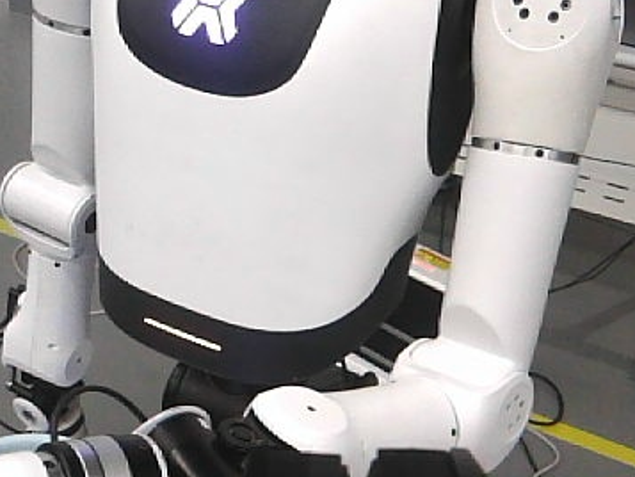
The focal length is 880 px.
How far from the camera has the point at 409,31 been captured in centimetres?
63.0

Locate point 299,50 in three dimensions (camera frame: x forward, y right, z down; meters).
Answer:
(0.621, -0.012, -0.131)

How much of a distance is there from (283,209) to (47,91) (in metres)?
0.321

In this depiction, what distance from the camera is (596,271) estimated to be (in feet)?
8.809

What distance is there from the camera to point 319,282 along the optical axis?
0.702 m

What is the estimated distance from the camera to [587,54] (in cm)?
61.9

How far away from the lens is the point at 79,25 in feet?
2.715

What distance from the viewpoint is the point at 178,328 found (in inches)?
29.50

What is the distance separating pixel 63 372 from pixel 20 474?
2.040 feet

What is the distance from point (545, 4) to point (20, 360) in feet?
2.313

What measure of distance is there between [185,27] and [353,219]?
0.188m

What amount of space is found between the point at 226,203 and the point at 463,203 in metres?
0.183

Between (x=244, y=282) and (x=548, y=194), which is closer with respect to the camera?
(x=548, y=194)

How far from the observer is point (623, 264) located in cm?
275.0

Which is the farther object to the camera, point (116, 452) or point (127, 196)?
point (127, 196)

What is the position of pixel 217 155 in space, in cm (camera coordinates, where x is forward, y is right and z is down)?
(66.7, -7.5, -6.2)

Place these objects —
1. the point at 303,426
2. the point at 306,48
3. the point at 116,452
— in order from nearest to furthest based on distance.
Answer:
the point at 116,452 → the point at 303,426 → the point at 306,48

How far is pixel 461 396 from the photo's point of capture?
640 mm

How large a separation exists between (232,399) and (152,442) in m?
0.399

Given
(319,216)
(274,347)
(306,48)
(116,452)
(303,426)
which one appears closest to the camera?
(116,452)

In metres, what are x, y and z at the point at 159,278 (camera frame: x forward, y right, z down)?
(0.739, -0.133, 0.034)

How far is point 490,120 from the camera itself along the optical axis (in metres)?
0.652

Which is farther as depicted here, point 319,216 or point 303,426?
point 319,216
